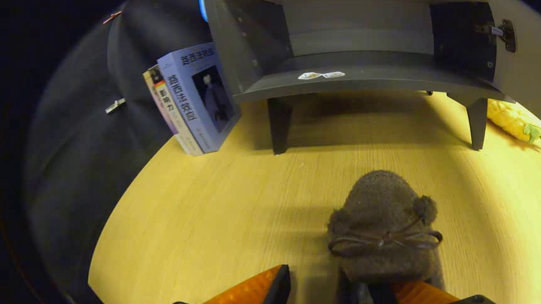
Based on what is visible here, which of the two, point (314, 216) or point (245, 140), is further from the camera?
point (245, 140)

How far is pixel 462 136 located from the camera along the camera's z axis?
11.01 inches

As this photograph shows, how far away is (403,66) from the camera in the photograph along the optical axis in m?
0.280

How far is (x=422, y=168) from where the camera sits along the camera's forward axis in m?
0.254

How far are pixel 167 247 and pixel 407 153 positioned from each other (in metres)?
0.448

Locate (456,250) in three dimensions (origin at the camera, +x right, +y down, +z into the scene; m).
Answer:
(0.206, 0.125, 0.135)

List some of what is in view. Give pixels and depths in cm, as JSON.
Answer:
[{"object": "grey shoe cabinet", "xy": [353, 29], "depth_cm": 42.1}]

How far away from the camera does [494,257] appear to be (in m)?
0.097

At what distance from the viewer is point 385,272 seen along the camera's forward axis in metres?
0.079

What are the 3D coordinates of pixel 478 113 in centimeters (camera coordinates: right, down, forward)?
(36.5, -10.7, 22.9)

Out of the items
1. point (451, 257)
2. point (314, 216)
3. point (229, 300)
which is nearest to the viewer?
point (229, 300)

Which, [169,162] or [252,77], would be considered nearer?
[252,77]

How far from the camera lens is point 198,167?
1.479 ft

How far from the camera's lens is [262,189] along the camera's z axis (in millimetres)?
324

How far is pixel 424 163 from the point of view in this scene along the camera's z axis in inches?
10.20

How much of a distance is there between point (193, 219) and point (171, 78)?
31.4cm

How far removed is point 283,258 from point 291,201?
0.097m

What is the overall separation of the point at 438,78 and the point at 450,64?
16.3 cm
